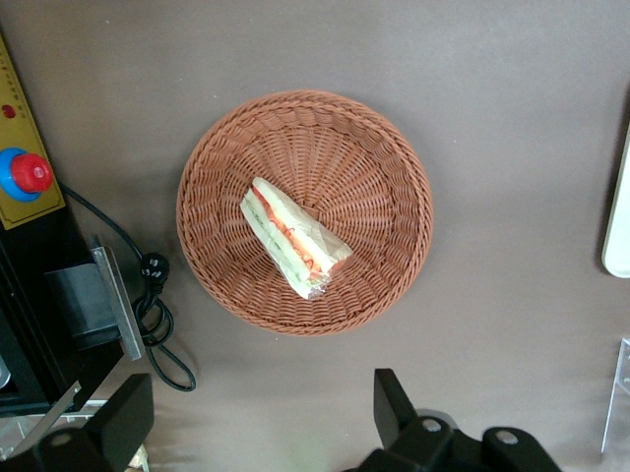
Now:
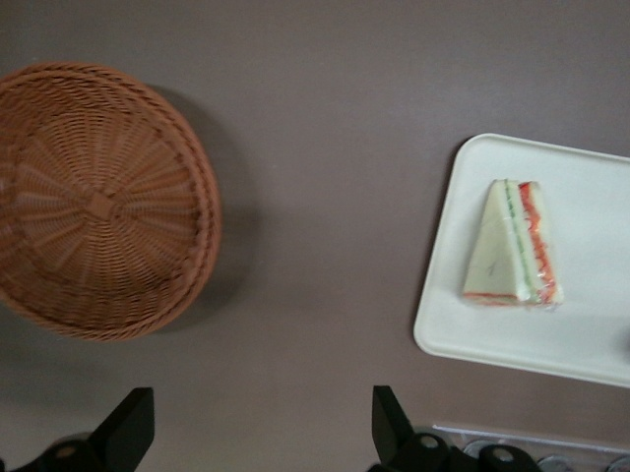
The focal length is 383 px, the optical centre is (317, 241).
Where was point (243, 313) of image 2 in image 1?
[440, 279]
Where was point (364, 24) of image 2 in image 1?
out of view
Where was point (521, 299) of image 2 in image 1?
out of view
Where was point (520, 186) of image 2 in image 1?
out of view
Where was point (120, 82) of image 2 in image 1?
[323, 101]
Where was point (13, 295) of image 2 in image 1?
[253, 311]
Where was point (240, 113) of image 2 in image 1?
[417, 100]
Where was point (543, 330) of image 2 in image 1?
out of view
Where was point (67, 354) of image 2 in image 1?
[288, 349]
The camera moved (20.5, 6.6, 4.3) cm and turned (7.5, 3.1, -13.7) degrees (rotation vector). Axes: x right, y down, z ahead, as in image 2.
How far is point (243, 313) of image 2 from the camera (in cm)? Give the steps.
Match in image 1: (440, 279)
Lens distortion: small
With the camera's turn undone = (440, 279) rotated by (-7.5, -3.1, 13.7) degrees = (402, 355)
Parallax in x = 402 - 243 = 159 px
Pixels from centre = 402 - 317 = 85 px
Depth = (focal length * move right - pixels from centre * move ahead) / parallax = (383 * 20.5 - 85 * 4.3) / 159 = (7851.5 - 365.5) / 159 = 7486 / 159 = 47.1 cm
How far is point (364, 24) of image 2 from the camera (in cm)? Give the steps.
Match in image 1: out of view, so can't triangulate
Estimated depth ≈ 40.0 cm
